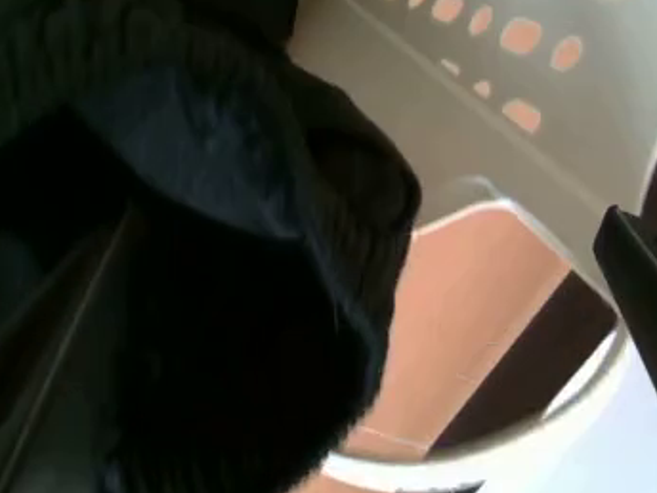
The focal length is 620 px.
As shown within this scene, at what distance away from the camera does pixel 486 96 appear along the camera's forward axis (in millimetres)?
317

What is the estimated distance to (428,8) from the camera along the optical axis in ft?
1.192

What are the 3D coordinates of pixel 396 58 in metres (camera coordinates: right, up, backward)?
(0.041, 0.111, -0.370)

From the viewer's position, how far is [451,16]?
349 mm

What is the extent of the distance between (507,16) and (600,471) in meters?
0.505

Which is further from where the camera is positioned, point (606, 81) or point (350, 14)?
point (350, 14)

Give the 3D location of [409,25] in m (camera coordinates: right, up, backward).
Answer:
(0.049, 0.131, -0.372)

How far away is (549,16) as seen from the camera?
29.5cm

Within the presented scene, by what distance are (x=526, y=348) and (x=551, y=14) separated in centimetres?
53.1

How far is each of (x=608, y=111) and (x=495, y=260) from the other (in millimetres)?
444

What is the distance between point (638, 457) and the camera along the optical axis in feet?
1.985

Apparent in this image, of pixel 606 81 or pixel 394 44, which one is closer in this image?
pixel 606 81

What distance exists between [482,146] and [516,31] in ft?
0.212

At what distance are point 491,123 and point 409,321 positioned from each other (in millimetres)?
414

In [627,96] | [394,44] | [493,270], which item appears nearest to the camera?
[627,96]

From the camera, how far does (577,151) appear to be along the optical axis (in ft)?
0.883

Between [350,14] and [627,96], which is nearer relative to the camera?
[627,96]

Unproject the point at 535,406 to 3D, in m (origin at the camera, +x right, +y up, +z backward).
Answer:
(0.240, -0.184, -0.710)

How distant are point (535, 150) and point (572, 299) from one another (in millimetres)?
498

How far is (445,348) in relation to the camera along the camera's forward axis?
73.4 centimetres

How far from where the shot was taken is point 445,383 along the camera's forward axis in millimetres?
759

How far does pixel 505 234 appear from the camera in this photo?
2.226 feet

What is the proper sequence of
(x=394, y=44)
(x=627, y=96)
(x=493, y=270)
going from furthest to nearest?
(x=493, y=270) > (x=394, y=44) > (x=627, y=96)
